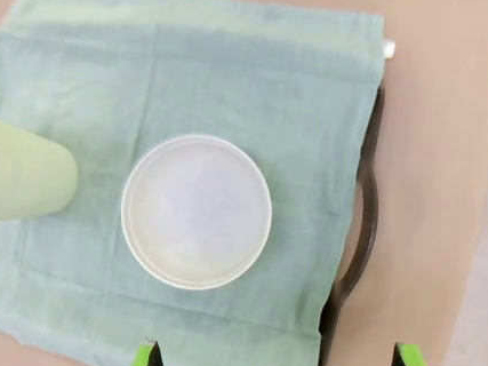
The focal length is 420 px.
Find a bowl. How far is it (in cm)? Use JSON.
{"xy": [198, 209], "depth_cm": 34.4}
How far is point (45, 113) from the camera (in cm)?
34.4
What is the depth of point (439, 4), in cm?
33.2
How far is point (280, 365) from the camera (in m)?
0.34
